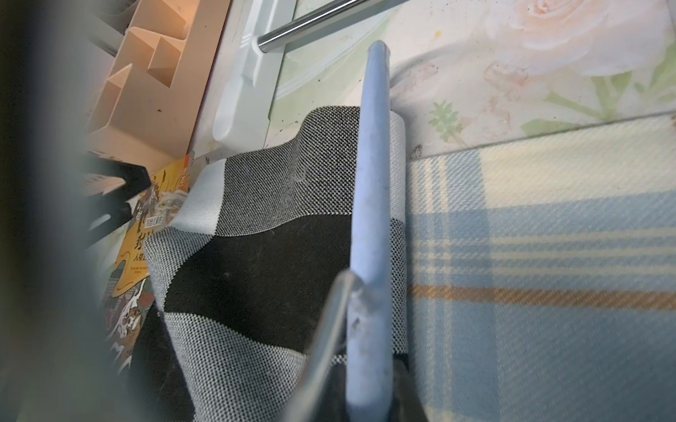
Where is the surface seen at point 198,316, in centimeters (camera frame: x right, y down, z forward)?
(-9.5, 6.7, 23.0)

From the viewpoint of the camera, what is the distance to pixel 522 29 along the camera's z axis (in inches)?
8.66

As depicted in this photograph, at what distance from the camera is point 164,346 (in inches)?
9.77

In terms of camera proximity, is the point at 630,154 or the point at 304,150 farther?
the point at 304,150

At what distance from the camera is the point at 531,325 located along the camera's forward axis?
0.527 ft

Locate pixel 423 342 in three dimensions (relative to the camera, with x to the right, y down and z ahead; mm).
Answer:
(51, 72, 188)

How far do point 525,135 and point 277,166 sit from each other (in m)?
0.192

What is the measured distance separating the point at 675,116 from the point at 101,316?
22.03 inches

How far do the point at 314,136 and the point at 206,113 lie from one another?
255 millimetres

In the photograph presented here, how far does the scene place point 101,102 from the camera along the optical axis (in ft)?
1.331

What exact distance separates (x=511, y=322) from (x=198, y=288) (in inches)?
8.38

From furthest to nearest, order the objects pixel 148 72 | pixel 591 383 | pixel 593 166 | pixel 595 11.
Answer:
pixel 148 72, pixel 595 11, pixel 593 166, pixel 591 383

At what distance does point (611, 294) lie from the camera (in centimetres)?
14.7

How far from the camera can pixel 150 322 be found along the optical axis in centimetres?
26.6

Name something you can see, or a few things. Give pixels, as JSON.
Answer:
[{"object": "pale blue hanger", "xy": [372, 176]}]

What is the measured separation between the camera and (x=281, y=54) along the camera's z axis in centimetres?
37.6

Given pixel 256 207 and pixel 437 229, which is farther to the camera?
pixel 256 207

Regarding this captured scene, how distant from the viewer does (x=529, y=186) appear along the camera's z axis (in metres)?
0.182
